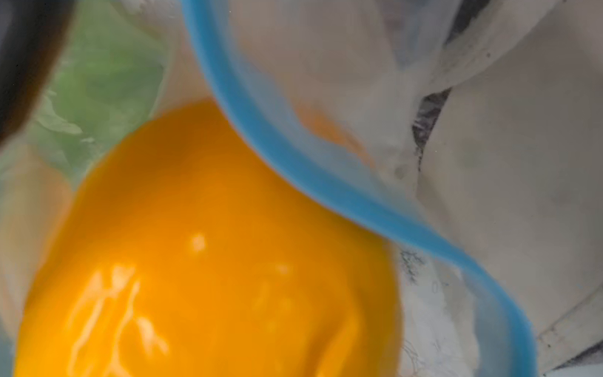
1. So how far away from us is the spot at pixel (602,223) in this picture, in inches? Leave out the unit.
7.9
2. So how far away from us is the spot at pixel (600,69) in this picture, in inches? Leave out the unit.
6.7
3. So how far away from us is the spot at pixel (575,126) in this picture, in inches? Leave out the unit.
7.4
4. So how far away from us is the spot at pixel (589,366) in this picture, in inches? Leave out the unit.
12.4
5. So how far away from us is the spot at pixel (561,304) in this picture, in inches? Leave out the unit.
9.5
